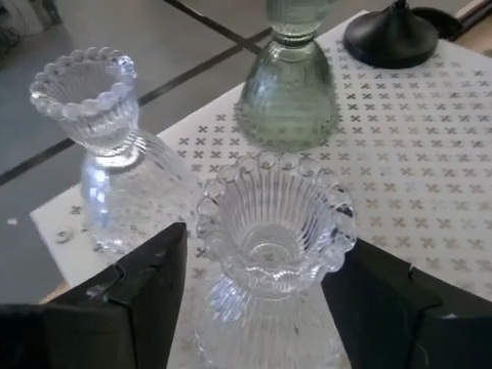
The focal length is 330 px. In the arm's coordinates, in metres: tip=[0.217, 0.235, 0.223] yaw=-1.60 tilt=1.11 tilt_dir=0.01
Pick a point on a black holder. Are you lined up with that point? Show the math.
Black holder: pixel (391, 37)
Where the gripper would land if it went straight down: (252, 246)
Offset right in the image ≈ 0.113 m
Offset up in the image ≈ 0.185 m
Image right, in the arm's axes = (cos(yaw), sin(yaw)) = (cos(-1.60), sin(-1.60)) = (-0.029, -1.000)
Image up, in the arm's axes = (-sin(yaw), cos(yaw)) = (1.000, -0.029)
Move = offset right × image right + offset up × image up = 0.113 × (-0.029, -1.000) + 0.185 × (1.000, -0.029) = (0.182, -0.118) m
New position = tip + move = (0.217, 0.235) + (0.182, -0.118) = (0.399, 0.117) m
Length of the move = √(0.182² + (-0.118)²) = 0.217 m
Lined up (within 0.02 m)? 0.217 ≥ 0.02, so no
